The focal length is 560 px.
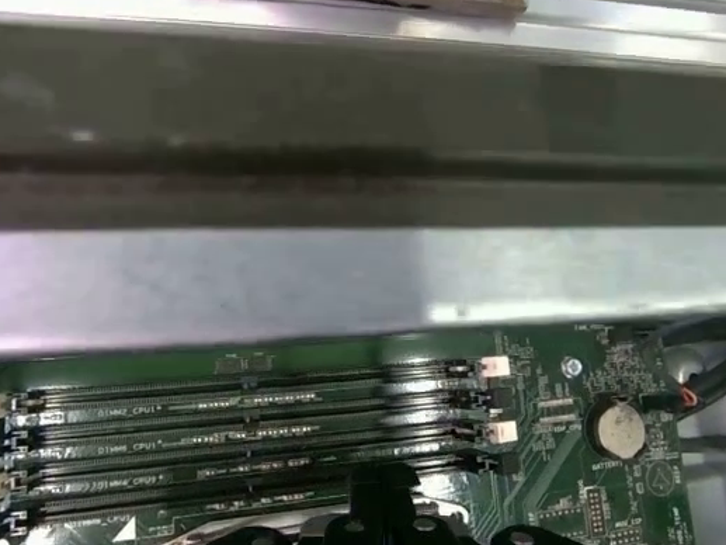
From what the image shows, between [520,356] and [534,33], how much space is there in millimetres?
153

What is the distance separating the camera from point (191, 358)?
17.0cm

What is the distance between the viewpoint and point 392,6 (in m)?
0.24

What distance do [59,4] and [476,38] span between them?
17.1cm

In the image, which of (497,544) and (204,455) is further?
(204,455)

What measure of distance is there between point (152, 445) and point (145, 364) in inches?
0.95

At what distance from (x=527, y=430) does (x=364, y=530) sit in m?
0.11

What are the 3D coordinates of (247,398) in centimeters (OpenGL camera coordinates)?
(-3.6, -3.9, -17.3)

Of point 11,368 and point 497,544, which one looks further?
point 11,368

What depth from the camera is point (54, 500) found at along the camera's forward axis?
6.03 inches

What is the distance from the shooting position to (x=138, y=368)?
165 mm

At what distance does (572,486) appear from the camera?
20.0 centimetres

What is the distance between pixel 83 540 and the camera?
155 mm

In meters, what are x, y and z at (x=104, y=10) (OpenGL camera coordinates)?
(-0.098, 0.099, -0.206)

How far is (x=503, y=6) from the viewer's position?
249 millimetres

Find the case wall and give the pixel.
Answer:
[319, 268]

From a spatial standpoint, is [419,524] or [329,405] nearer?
[419,524]

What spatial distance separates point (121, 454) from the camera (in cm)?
16.0
